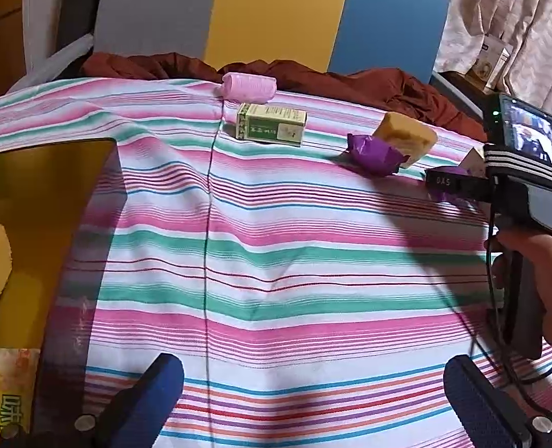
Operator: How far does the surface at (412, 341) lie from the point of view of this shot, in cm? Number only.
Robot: 18.8
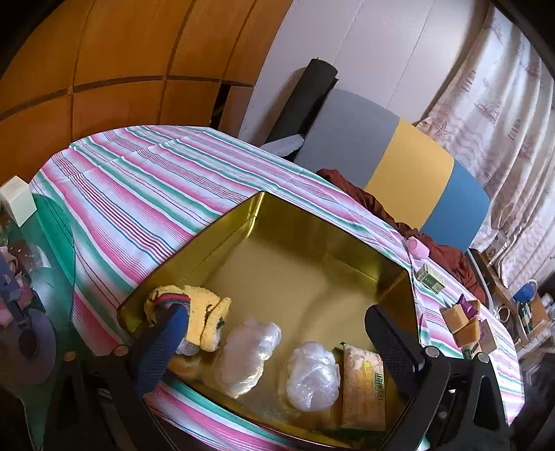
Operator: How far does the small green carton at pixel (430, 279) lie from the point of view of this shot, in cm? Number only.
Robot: 37.3
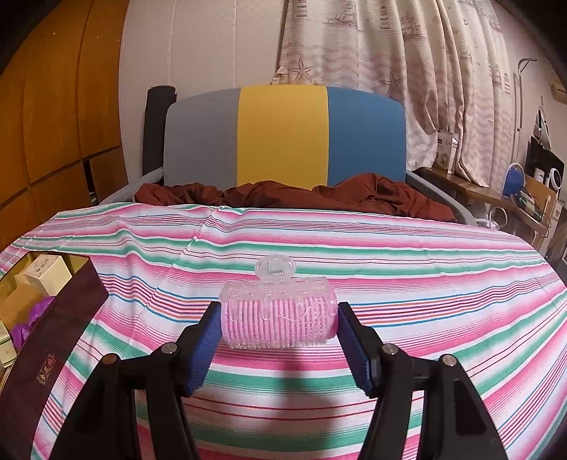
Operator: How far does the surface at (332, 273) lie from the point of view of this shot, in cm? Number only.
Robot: 24.9
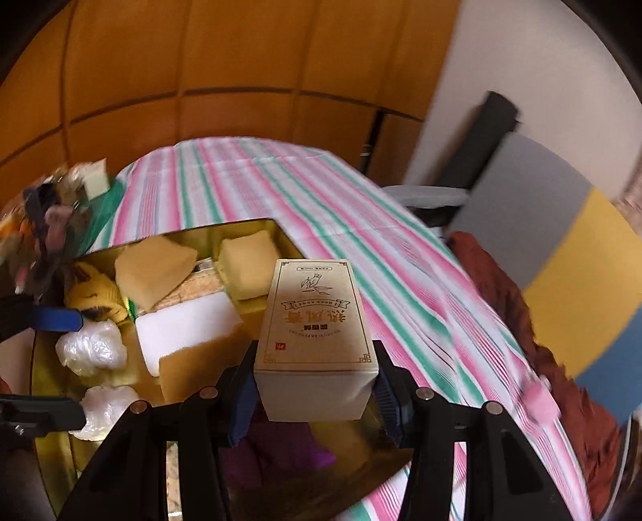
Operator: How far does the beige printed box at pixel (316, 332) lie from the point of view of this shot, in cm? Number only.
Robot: 11.3
